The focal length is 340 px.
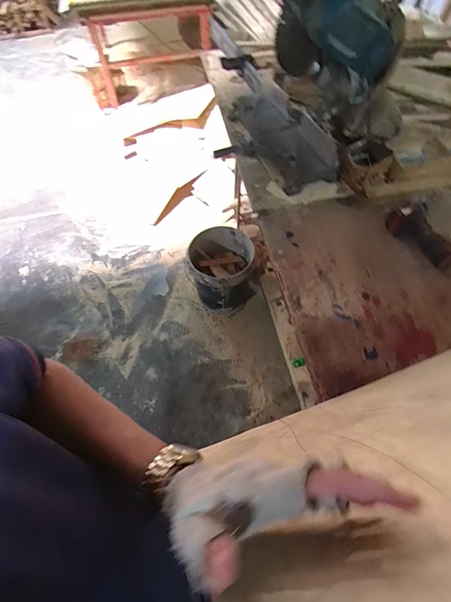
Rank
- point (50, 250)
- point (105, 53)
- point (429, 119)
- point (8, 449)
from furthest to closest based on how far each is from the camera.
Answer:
point (105, 53) → point (50, 250) → point (429, 119) → point (8, 449)

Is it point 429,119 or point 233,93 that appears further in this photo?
point 233,93

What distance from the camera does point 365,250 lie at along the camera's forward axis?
88.6cm

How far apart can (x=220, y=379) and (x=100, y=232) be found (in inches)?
43.30

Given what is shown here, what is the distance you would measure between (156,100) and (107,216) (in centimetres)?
90.5

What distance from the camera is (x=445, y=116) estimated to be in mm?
1091

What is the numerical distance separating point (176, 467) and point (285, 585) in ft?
0.412

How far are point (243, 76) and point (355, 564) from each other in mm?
1362

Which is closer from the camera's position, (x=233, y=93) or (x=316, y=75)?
(x=316, y=75)

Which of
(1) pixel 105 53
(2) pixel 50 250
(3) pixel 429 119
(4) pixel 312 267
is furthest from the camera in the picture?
(1) pixel 105 53

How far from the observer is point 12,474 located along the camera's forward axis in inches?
8.82

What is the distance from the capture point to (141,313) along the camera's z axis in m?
1.658

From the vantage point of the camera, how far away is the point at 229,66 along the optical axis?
116.2 centimetres

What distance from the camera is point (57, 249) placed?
186.5 cm

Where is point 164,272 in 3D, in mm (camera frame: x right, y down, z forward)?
(-317, -145, 1763)

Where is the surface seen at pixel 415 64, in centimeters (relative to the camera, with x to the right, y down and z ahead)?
(63.1, -78.5, 113.3)

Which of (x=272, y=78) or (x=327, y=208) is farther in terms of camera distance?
(x=272, y=78)

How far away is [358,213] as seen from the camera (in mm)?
936

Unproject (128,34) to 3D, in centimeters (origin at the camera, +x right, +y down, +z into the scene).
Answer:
(-64.8, -177.8, 227.8)

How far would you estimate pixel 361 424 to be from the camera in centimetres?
48.2

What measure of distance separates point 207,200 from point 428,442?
173.6 cm

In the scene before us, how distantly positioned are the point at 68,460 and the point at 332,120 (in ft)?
3.656

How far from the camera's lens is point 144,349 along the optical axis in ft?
5.127
